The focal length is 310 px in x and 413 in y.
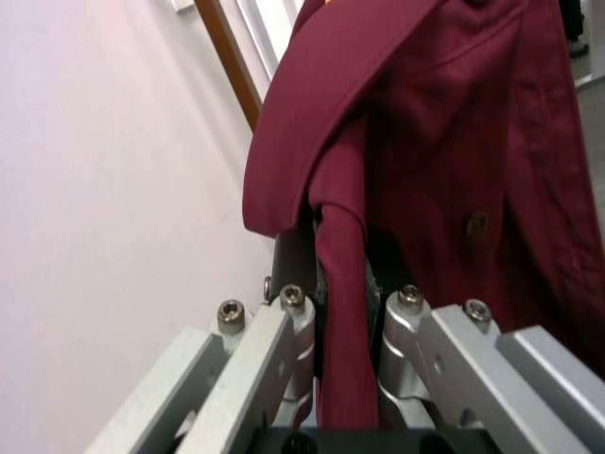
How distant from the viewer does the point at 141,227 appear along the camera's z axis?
0.565 metres

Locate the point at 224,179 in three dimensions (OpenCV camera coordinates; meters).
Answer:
(-0.192, -0.094, 0.781)

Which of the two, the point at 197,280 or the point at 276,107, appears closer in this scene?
the point at 276,107

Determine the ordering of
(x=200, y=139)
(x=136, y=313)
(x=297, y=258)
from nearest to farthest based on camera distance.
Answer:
1. (x=297, y=258)
2. (x=136, y=313)
3. (x=200, y=139)

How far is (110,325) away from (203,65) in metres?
0.523

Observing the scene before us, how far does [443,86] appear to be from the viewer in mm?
129

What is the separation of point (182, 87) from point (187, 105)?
1.29 inches

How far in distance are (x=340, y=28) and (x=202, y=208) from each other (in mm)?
631

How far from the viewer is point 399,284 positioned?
0.335ft

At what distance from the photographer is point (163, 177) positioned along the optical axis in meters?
0.625

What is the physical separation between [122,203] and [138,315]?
0.495 feet

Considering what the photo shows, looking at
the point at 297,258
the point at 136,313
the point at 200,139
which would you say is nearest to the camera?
the point at 297,258

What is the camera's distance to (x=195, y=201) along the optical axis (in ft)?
2.252

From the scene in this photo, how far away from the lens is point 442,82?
129 millimetres

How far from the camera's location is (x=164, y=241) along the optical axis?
1.974 feet

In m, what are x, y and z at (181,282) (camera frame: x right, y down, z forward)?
(-0.238, 0.082, 0.619)

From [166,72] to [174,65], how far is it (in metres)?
0.029

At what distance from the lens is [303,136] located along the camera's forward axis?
12.3cm

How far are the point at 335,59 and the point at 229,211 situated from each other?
0.686m

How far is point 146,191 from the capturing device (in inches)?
23.16

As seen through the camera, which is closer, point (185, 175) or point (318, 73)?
point (318, 73)

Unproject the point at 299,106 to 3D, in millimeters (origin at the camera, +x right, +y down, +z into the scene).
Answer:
(0, -37, 124)
